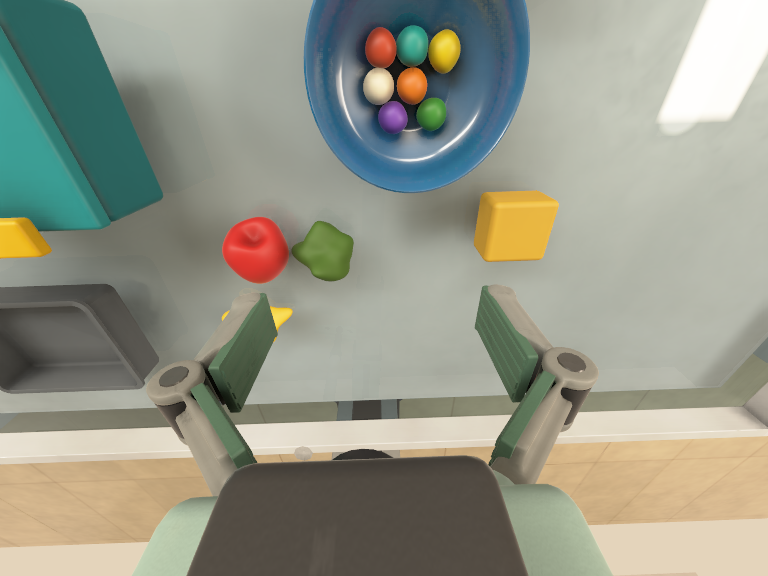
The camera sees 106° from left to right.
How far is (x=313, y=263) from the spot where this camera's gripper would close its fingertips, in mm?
202

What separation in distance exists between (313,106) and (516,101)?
0.171 m

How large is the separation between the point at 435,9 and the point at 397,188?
0.477 ft

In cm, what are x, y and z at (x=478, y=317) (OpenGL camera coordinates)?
(4.4, -1.4, -13.4)

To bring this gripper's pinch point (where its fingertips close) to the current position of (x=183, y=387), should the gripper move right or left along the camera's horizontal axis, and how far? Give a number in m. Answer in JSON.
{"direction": "left", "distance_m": 0.055}

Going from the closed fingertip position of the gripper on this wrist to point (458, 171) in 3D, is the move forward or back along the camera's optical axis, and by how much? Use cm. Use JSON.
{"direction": "forward", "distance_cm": 14.1}

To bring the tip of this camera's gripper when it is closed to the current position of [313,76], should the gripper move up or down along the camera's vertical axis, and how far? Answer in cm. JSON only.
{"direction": "up", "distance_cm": 18.3}

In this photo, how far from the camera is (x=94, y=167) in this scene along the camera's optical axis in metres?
0.240

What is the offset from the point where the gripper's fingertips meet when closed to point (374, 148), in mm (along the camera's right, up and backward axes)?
(-6, 153, -158)

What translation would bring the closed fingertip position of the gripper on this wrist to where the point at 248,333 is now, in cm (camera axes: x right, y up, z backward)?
(-4.8, -0.7, 2.6)

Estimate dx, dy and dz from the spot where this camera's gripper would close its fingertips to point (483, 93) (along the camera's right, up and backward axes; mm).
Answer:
(97, 192, -133)

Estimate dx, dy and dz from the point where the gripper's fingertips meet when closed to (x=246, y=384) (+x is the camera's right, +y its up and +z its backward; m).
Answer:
(-0.048, -0.026, 0.027)

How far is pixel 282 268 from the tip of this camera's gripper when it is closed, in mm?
242

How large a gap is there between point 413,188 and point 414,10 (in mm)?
142

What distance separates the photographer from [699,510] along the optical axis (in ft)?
9.210

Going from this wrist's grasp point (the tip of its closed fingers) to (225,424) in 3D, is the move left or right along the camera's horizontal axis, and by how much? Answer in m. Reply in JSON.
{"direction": "left", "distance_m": 0.037}

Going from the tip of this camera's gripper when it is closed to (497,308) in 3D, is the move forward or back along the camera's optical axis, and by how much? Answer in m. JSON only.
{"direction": "back", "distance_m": 0.021}

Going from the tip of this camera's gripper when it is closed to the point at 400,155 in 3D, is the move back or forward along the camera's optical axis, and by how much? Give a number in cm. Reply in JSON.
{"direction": "forward", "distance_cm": 16.3}

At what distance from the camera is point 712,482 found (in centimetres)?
247.9

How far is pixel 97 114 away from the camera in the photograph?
0.801ft
